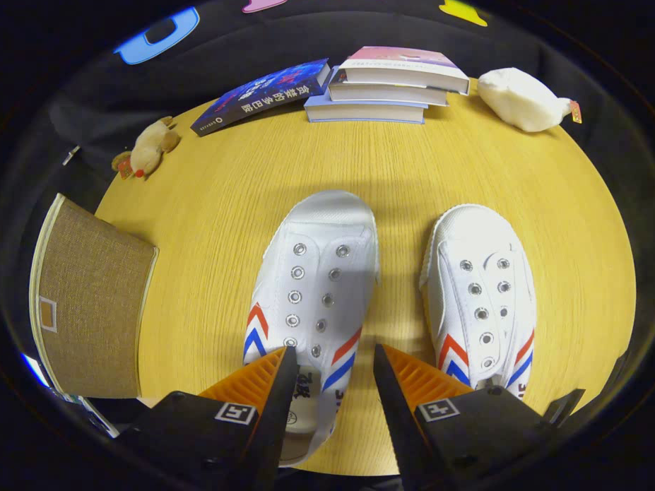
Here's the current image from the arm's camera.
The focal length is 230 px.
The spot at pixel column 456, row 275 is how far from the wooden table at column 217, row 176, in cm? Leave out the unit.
31.7
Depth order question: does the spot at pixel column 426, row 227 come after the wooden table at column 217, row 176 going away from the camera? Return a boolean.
false
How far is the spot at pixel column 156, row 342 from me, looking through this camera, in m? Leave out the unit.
0.209
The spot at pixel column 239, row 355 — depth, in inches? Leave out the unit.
7.2
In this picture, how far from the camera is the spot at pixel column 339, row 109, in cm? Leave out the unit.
26.6
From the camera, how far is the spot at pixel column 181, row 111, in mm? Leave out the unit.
549
